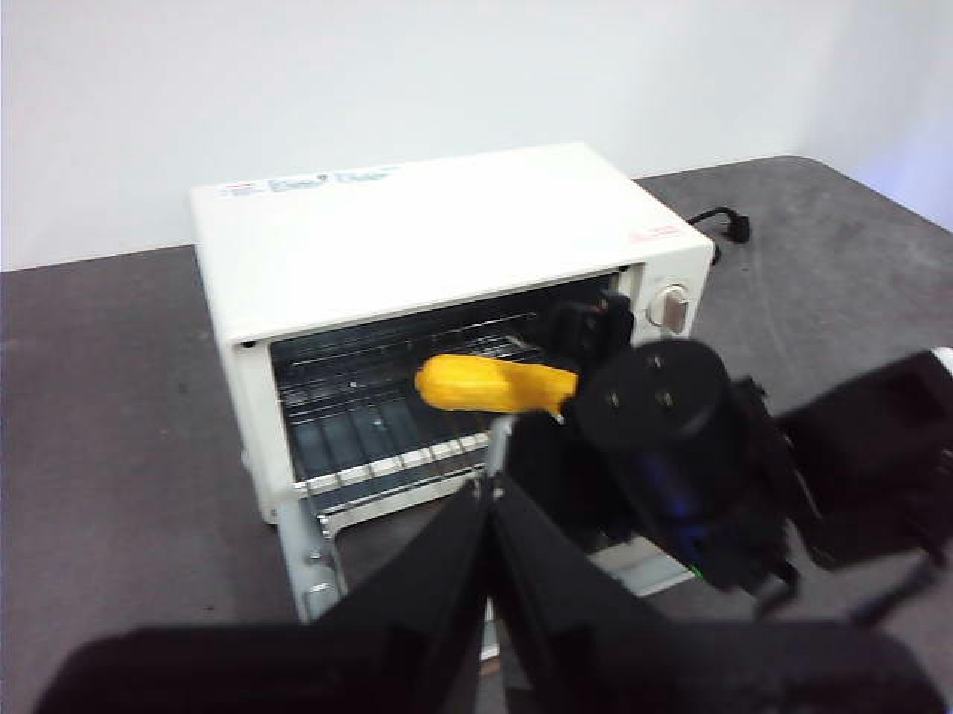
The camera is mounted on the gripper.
* **remaining fingertip advance to the corn at (x=492, y=384):** 33.3 cm
* **the oven at (x=404, y=223) left/right from fingers:** left by 6.3 cm
